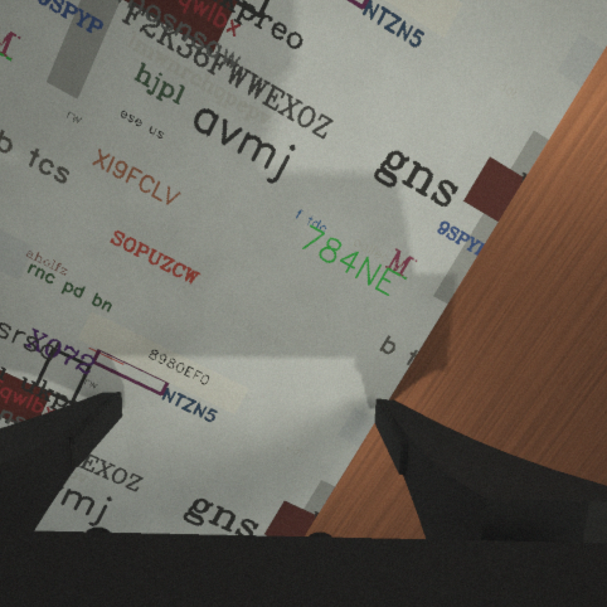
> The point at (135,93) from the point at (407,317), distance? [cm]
around 11.3 cm
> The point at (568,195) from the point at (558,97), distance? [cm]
around 3.1 cm
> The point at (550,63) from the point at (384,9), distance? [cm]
around 5.5 cm
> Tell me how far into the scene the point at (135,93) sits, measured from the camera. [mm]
around 104 mm
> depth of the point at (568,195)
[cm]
around 12.2 cm
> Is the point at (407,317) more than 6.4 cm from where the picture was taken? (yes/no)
yes
